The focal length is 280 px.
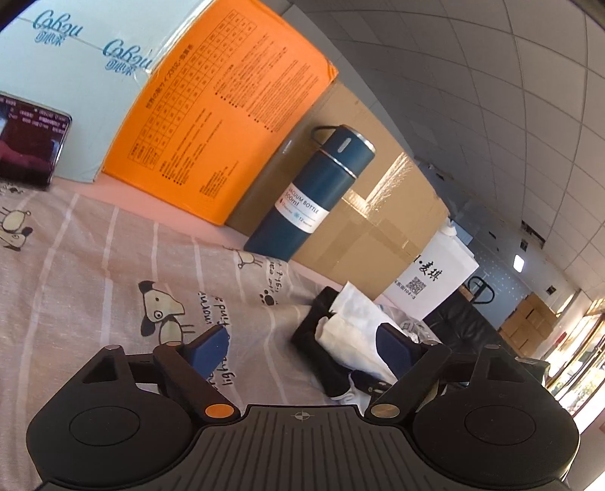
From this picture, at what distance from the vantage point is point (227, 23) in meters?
0.23

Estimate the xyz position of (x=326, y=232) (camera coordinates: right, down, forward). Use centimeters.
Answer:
(4.0, -4.8, 49.2)

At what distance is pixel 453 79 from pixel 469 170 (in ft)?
7.10

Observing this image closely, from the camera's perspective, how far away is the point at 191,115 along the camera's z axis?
291mm

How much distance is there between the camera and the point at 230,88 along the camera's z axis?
29.1 cm

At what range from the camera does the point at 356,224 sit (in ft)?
1.65

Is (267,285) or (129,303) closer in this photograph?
(129,303)

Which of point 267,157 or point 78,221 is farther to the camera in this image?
point 267,157

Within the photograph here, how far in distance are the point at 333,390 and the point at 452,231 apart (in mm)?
583

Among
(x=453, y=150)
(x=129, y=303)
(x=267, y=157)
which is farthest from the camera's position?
(x=453, y=150)

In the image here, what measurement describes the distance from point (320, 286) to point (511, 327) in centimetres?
384.2

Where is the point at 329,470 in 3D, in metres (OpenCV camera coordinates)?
(0.005, 0.040, 0.043)

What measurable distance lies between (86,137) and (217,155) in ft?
0.57

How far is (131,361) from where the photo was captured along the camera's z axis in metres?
0.08

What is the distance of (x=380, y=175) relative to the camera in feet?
1.52

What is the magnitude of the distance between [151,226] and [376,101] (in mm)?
5050

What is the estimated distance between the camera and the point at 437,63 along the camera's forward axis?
2.15m

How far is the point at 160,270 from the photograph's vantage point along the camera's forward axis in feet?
0.75

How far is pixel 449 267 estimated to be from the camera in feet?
2.26

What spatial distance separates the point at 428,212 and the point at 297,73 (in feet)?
1.29

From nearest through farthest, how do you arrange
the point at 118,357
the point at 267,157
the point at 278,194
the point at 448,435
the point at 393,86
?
the point at 448,435, the point at 118,357, the point at 267,157, the point at 278,194, the point at 393,86

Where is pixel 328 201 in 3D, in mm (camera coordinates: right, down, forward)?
(32, -76, 360)

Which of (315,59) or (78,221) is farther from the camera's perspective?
(315,59)
